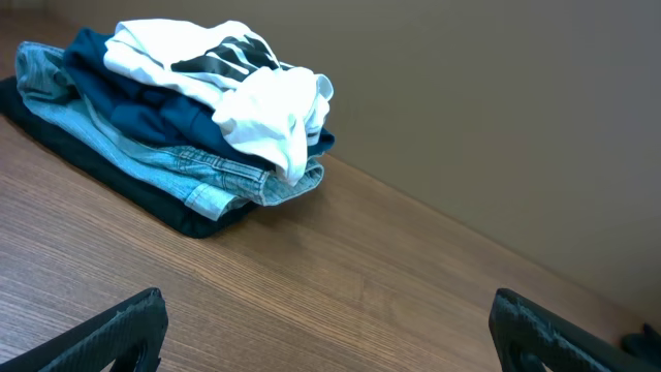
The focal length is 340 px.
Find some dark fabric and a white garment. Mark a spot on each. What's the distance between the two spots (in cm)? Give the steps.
Dark fabric: pixel (159, 117), depth ≈ 32.0 cm
White garment: pixel (266, 101), depth ≈ 29.9 cm
Gap across the image ≈ 10.8 cm
Depth gap = 32.0 - 29.9 = 2.1 cm
Straight-line distance = sqrt(gap across the image^2 + depth gap^2) = sqrt(10.8^2 + 2.1^2) = 11.0 cm
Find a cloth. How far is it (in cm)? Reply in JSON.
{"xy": [46, 89], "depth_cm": 31.9}
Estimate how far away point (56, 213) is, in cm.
27.1
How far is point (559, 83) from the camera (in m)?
0.52
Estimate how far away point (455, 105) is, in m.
0.56
